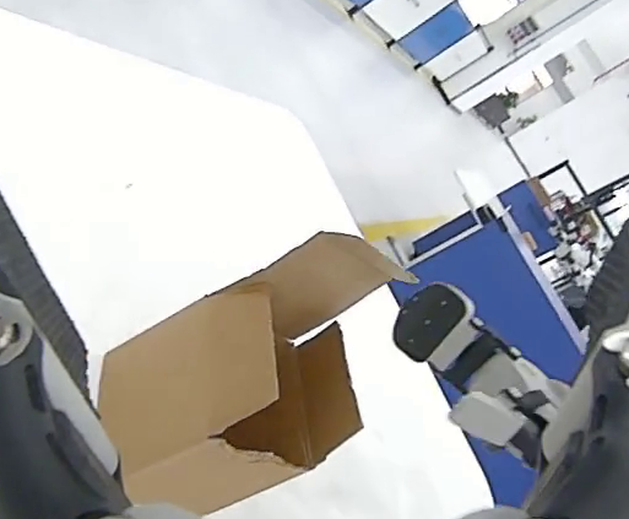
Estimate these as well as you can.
Give the depth of point <365, 172> relative to the camera.
1. 3.37 meters
2. 2.25 meters
1. 3.37 meters
Could you check which is nearer to the camera, point <537, 38> or point <400, 389>?
1. point <400, 389>
2. point <537, 38>
1. point <400, 389>
Is point <28, 372> nearer the camera than point <93, 328>, or is it the reverse?
1. point <93, 328>
2. point <28, 372>
2. point <28, 372>
I'm wondering how far point <365, 172> is from point <28, 372>.
1. 3.36 meters
2. 1.63 meters
1. 3.36 meters
